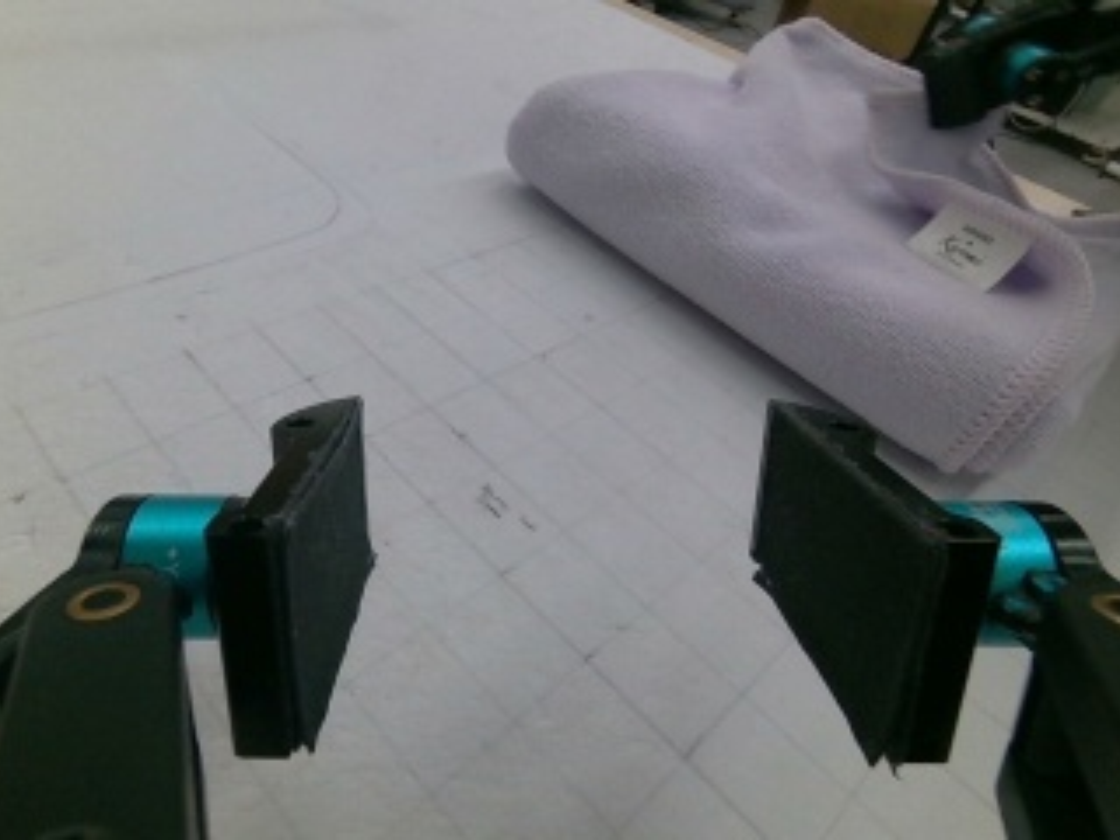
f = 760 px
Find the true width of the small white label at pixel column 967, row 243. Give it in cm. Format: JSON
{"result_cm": 2.6}
